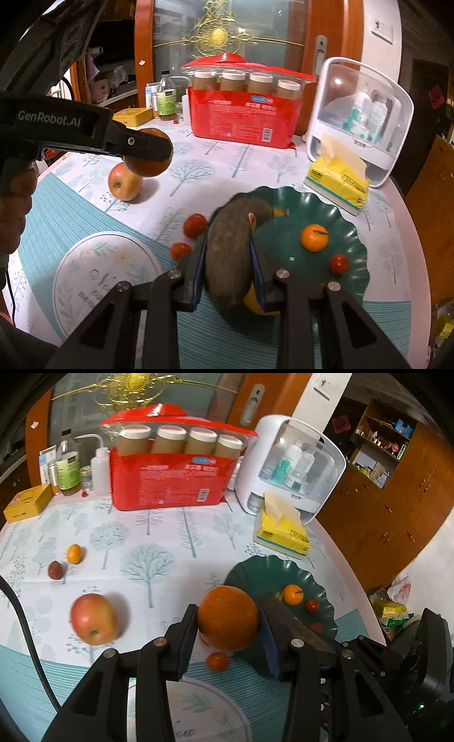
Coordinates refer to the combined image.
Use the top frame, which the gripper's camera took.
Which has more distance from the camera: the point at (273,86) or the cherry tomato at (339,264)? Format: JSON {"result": "point at (273,86)"}
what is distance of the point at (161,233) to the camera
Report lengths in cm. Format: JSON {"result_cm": 24.1}
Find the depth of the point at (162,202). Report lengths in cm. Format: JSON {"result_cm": 28.8}
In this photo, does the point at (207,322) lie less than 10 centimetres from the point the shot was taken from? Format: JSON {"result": false}
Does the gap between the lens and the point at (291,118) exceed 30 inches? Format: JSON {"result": false}
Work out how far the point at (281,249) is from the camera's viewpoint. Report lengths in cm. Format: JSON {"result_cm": 22.5}
